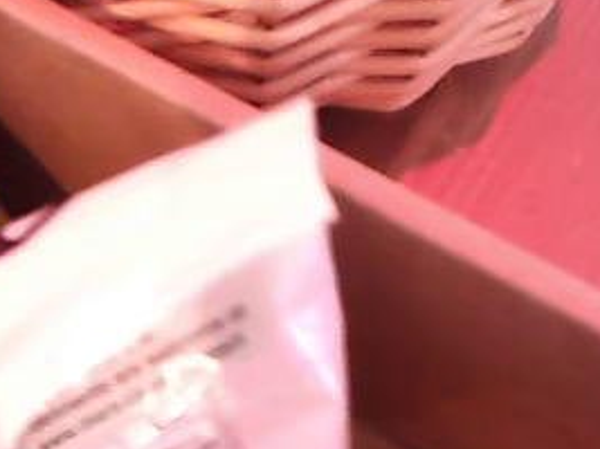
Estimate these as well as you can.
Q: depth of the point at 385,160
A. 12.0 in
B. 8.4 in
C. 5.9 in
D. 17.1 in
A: B
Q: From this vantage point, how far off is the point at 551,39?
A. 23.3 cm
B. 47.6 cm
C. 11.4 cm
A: A
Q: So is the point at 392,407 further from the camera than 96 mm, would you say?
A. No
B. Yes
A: B
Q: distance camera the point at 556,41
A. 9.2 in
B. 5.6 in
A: A
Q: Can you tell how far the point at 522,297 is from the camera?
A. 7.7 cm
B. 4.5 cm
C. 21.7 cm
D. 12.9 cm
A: D
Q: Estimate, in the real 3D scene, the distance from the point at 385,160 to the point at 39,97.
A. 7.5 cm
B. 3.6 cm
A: A
